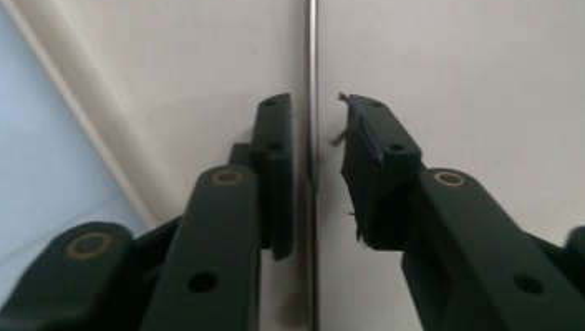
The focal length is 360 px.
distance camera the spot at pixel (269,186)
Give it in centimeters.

7.7 centimeters

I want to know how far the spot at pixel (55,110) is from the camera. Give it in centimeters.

10.0 centimeters

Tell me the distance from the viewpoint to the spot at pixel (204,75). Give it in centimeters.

10.5 centimeters

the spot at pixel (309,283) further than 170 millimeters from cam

no

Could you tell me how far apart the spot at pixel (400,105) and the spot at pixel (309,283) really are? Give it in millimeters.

66 millimeters

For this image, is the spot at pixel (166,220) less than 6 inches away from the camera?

yes

